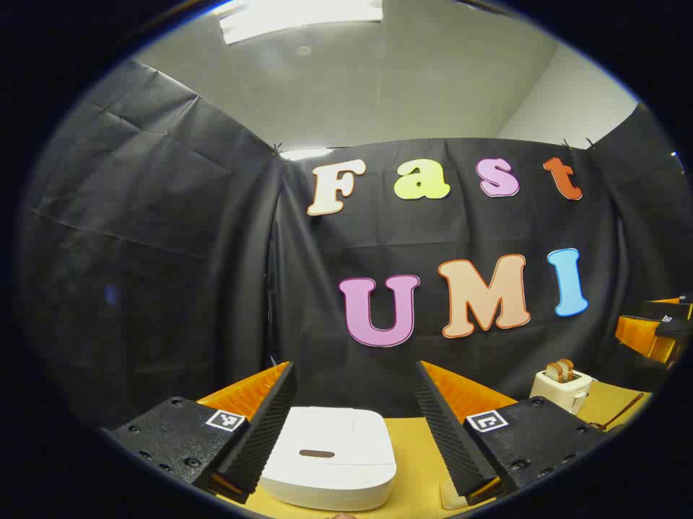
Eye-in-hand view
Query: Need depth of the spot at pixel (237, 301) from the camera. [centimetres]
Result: 74.5 cm
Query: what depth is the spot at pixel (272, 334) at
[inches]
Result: 32.6 in
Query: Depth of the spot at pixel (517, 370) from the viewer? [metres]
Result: 0.514 m
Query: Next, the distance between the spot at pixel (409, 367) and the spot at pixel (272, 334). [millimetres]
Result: 528 mm
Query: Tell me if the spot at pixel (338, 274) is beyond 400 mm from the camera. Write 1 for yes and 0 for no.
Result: 1
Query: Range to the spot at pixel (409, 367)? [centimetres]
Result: 65.7 cm
